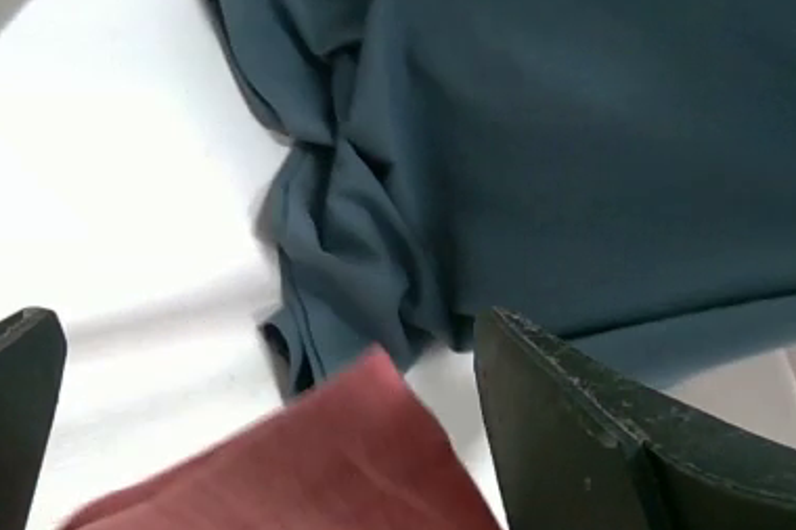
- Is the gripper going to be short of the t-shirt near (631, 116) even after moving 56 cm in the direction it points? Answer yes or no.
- No
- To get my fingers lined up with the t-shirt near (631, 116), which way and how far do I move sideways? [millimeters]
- 203 mm to the right
